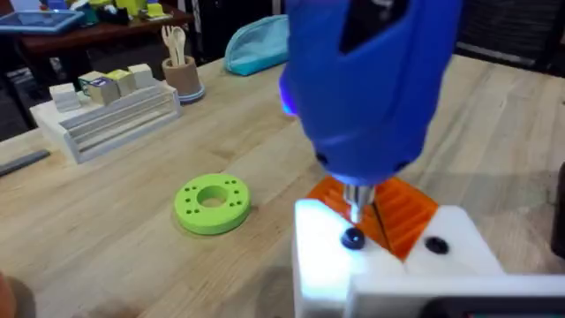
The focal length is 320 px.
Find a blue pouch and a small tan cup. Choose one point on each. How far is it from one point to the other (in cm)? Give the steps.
Blue pouch: at (256, 49), depth ≈ 70.8 cm
Small tan cup: at (181, 75), depth ≈ 57.6 cm
Offset in the image plane ≈ 15.5 cm
Depth offset = 70.8 - 57.6 = 13.2 cm
Distance = √(offset in the image plane² + depth offset²) = √(15.5² + 13.2²) = 20.4 cm
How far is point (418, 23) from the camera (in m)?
0.070
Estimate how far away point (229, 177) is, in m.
0.409
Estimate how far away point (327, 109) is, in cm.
8.6
